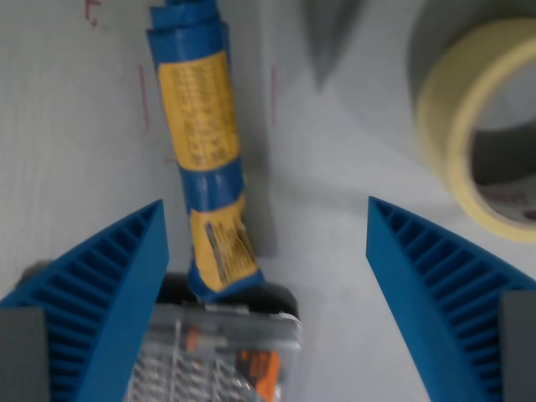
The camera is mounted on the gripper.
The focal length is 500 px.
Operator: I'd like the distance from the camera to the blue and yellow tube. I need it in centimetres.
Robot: 21.1
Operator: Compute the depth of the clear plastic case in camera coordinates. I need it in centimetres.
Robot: 29.9
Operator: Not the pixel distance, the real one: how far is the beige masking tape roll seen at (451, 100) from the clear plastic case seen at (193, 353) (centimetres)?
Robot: 19.7
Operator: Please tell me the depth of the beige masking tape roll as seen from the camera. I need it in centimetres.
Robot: 22.2
